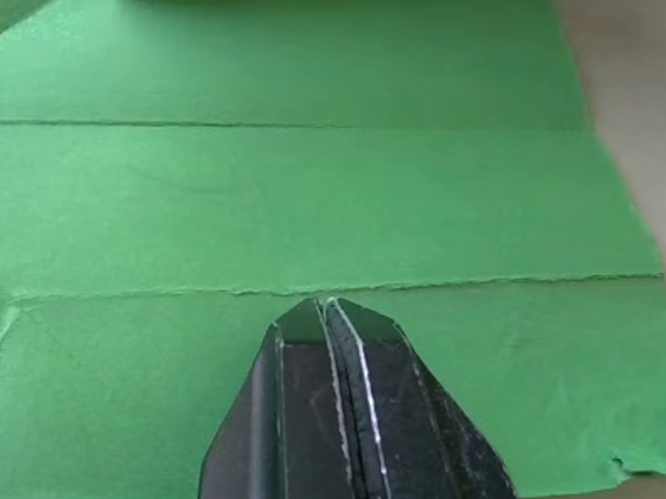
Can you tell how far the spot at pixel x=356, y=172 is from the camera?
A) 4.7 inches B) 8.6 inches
A
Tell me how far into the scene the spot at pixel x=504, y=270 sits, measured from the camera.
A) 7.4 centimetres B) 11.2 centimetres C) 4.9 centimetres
B
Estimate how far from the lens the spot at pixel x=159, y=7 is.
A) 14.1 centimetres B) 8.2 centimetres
A
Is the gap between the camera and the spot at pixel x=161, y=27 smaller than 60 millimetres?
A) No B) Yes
A
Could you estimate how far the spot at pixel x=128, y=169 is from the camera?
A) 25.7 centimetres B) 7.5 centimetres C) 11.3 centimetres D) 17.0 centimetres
C
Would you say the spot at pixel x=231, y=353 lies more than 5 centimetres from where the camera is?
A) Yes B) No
A
